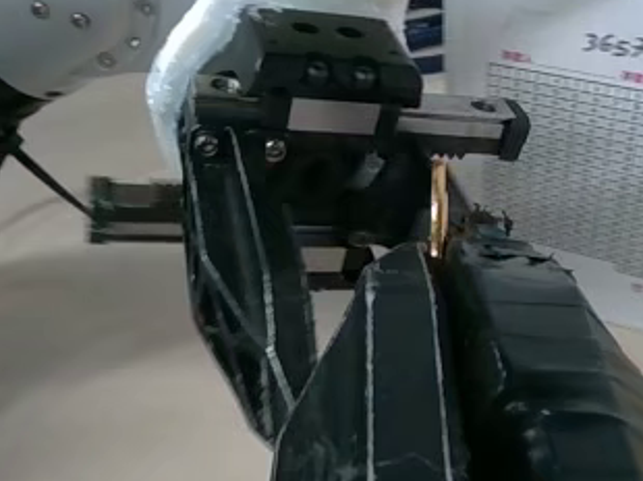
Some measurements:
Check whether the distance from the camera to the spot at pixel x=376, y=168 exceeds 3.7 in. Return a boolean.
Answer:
True
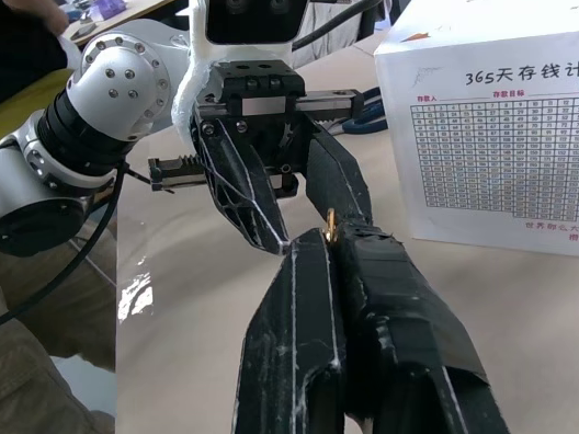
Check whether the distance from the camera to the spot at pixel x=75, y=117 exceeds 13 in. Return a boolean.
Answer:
False
